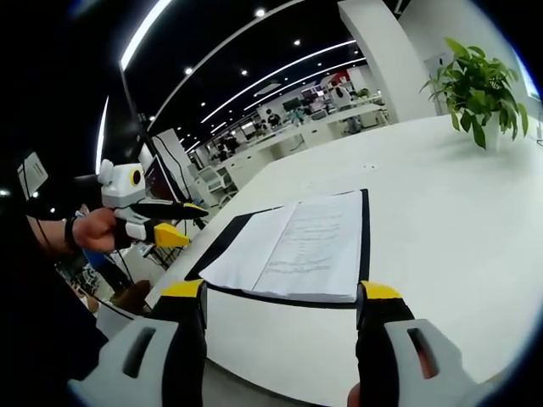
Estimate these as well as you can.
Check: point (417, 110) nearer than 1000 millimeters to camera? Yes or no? No
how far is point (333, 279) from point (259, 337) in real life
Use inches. 5.8 inches
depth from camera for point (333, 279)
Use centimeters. 24.1 centimeters
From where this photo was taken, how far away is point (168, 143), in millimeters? 4065 millimeters
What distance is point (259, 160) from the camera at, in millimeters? 2759 millimeters
